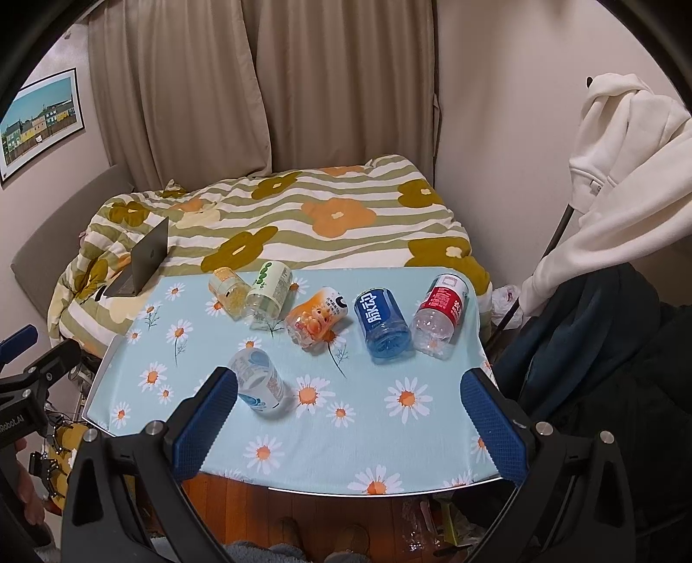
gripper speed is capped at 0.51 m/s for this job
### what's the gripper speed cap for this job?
0.51 m/s

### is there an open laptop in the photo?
yes, there's an open laptop at the left.

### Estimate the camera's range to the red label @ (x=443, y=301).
Around 372 millimeters

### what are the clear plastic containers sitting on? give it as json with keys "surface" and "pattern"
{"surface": "table with a light blue cover", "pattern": "white daisies"}

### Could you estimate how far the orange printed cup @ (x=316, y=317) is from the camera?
Around 375 millimeters

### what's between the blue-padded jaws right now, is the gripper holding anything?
nothing, it's empty

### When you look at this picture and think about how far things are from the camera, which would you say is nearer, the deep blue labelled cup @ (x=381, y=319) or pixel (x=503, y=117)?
The deep blue labelled cup @ (x=381, y=319)

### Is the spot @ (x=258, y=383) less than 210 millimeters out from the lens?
No

